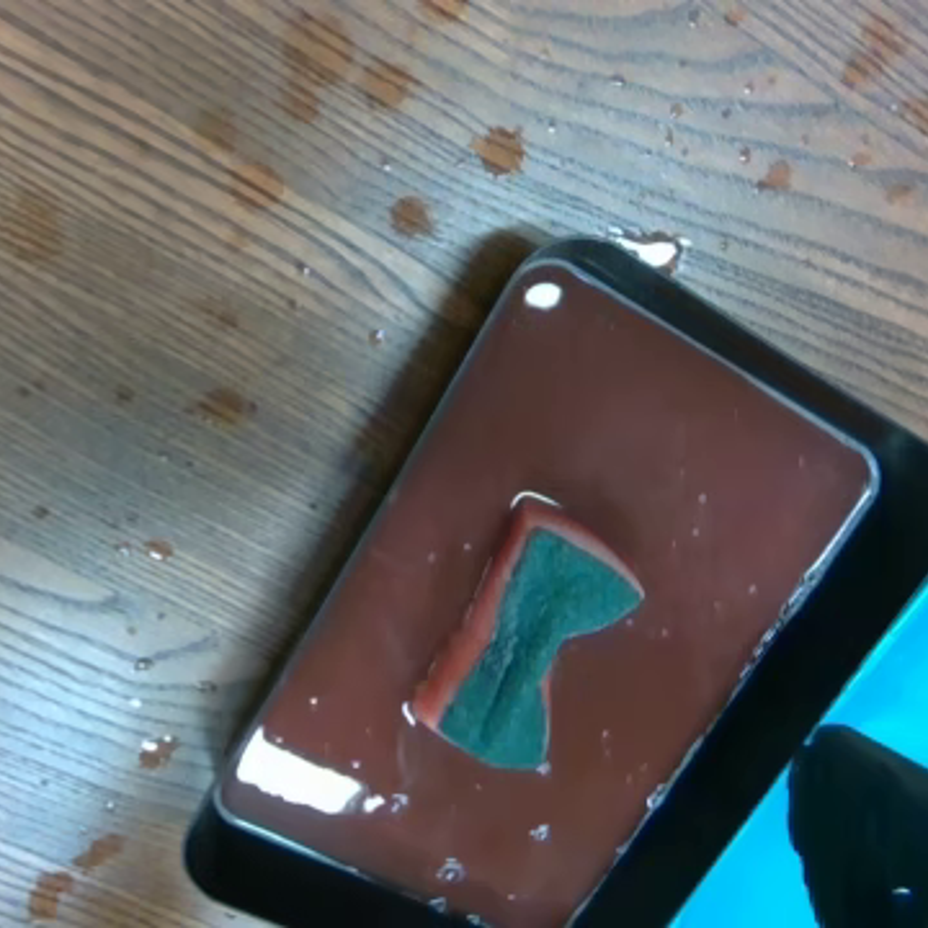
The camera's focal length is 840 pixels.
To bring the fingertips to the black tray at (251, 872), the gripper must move five centimetres left, twenty-two centimetres down and fifteen centimetres forward.
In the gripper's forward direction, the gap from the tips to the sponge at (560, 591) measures nineteen centimetres.
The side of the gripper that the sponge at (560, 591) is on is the right.
